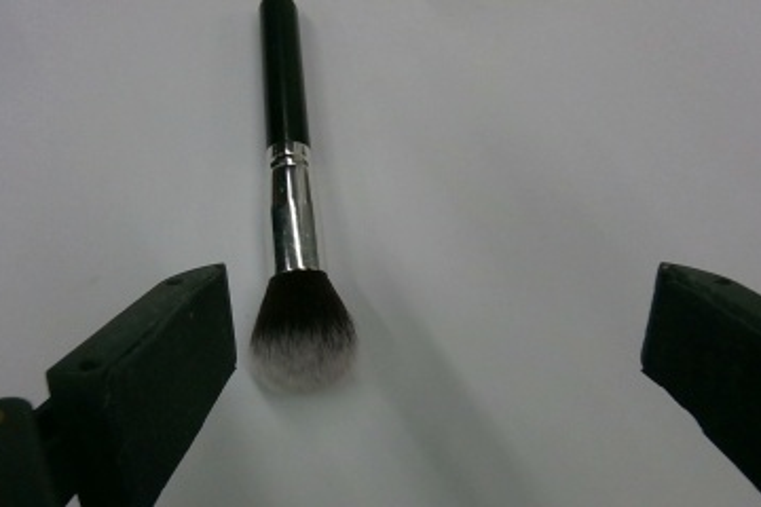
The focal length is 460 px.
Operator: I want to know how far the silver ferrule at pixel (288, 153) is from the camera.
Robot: 17 centimetres.
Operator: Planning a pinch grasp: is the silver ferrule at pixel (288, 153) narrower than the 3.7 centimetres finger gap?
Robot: Yep.
